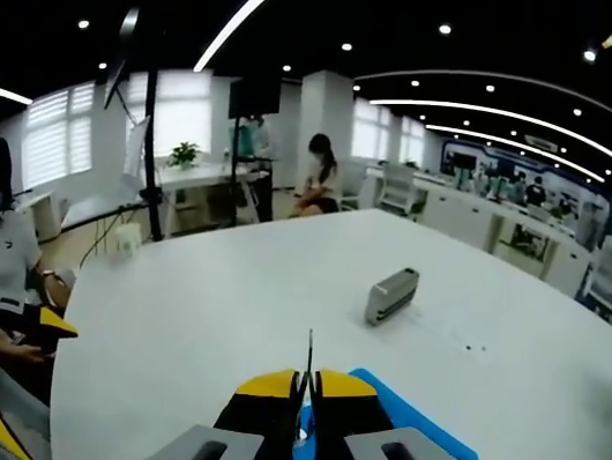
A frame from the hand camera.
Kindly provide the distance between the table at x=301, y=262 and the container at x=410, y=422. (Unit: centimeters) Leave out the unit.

41.6

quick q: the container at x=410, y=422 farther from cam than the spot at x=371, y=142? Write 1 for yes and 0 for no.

0

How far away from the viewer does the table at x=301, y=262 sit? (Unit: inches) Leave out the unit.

21.6

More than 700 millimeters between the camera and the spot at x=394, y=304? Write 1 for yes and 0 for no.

0

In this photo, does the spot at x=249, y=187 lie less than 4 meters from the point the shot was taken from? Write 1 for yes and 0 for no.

1

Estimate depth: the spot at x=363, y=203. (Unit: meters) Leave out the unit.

2.971

